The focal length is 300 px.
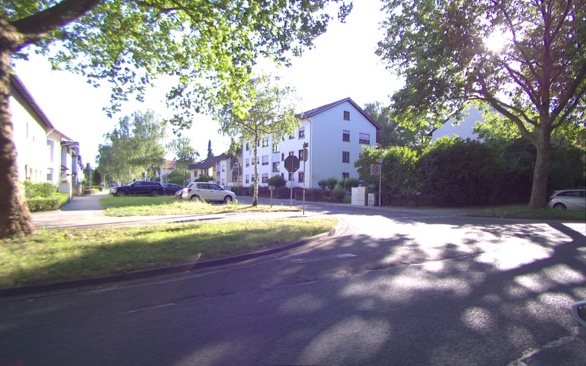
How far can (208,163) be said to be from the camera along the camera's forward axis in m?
77.9

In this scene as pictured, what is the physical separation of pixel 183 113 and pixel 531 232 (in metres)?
12.4

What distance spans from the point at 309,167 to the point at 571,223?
27910 millimetres

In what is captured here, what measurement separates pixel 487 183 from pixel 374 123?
2234 cm

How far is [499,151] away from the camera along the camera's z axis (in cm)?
2668

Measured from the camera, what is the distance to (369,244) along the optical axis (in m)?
7.41

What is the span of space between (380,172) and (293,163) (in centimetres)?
1099

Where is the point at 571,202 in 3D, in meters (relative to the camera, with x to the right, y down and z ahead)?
(18.47, 1.08, 20.11)

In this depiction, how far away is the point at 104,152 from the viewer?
241 feet

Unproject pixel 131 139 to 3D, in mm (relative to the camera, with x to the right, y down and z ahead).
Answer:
(-26271, -7056, 48088)

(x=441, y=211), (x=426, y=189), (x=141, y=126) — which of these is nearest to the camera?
(x=441, y=211)

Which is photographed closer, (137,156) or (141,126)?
(137,156)

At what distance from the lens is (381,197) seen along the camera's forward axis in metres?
22.7

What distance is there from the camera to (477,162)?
22.1 m

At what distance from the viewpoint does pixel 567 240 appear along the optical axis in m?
8.69

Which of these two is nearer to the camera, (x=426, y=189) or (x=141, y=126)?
(x=426, y=189)

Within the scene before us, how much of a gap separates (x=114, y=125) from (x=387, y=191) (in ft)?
144

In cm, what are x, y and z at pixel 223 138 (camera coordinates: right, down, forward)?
(-413, -258, 1726)

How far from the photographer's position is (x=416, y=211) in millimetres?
18411

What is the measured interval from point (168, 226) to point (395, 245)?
20.9 feet

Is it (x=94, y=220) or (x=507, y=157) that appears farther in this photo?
(x=507, y=157)

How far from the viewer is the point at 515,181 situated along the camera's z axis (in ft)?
90.0

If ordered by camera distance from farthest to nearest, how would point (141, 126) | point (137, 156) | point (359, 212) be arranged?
1. point (141, 126)
2. point (137, 156)
3. point (359, 212)
